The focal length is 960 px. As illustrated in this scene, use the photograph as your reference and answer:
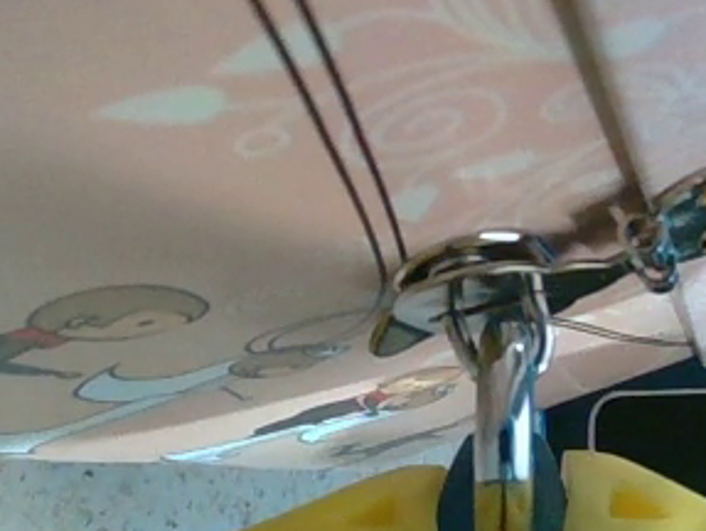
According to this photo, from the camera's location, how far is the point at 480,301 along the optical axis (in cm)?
7.7

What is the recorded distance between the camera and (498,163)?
59mm

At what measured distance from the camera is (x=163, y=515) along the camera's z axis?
0.217 meters

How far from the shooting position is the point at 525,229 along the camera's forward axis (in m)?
0.071

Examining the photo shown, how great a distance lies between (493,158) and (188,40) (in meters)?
0.023

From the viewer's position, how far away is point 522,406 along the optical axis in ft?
0.236

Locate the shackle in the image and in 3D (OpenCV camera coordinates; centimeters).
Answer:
[500,399], at (1.1, 1.0, 7.2)

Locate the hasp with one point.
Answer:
[682,229]

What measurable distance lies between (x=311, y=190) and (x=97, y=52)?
0.76 inches

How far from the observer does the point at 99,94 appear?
0.144 ft

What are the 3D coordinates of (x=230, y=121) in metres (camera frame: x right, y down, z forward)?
(-0.006, -0.007, 0.048)

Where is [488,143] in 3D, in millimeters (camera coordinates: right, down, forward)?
(8, -7, 56)

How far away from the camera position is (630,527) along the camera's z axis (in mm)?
77

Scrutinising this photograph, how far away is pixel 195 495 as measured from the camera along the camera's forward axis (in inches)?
9.00
